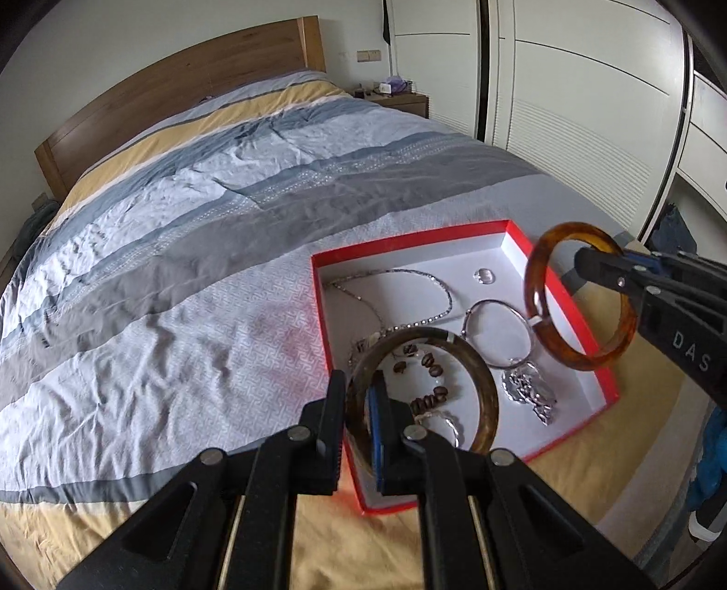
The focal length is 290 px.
How far would I have to move to get from point (291,464) to the red box at (565,293) in a straight line? -> Point (291,464) and the red box at (565,293) sit about 9.5in from each other.
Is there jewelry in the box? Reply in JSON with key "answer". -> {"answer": "yes"}
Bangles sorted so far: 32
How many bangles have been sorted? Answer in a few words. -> 32 bangles sorted
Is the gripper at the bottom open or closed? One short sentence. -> It is partly open, with a brown bangle between its two jaws.
Give the depth of point (316,87) relative to the camera. -> Point (316,87) has a depth from the camera of 40.9in.
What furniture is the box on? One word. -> Bed
